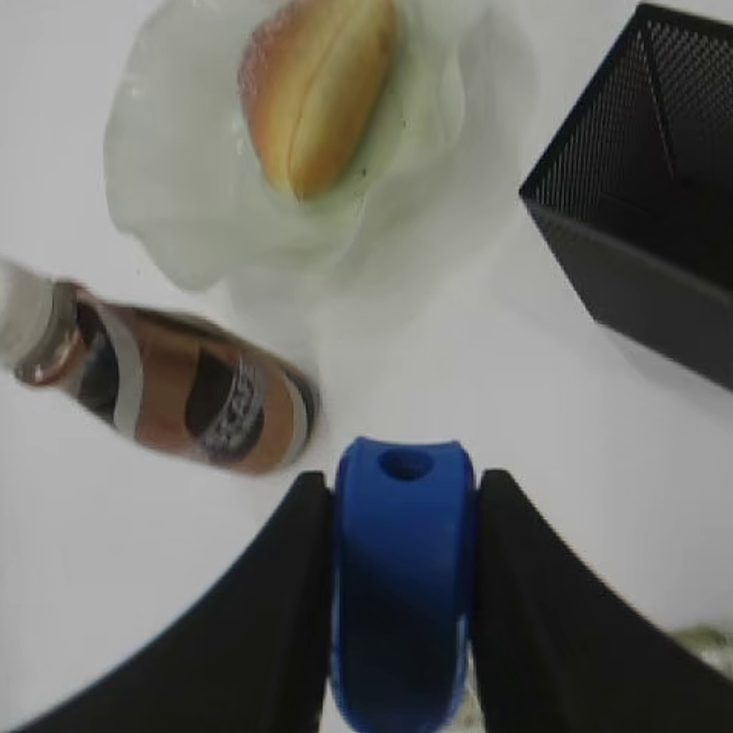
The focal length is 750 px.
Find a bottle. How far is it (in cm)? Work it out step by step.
Pixel: (185, 388)
Edge pixels: (109, 423), (146, 309)
Span in the image = √((146 − 109)² + (423 − 309)²) = 120 px
True span ≈ 4.4 cm
Distance from the camera = focal length × true span ÷ span in the image = 750 × 4.4 ÷ 120 = 27.5 cm
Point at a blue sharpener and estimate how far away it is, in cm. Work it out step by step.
Pixel: (404, 498)
Edge pixels: (336, 585), (471, 588)
Span in the image = √((471 − 336)² + (588 − 585)²) = 135 px
True span ≈ 1.8 cm
Distance from the camera = focal length × true span ÷ span in the image = 750 × 1.8 ÷ 135 = 10.0 cm
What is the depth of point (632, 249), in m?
0.211
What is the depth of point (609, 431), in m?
0.303
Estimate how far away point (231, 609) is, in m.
0.080
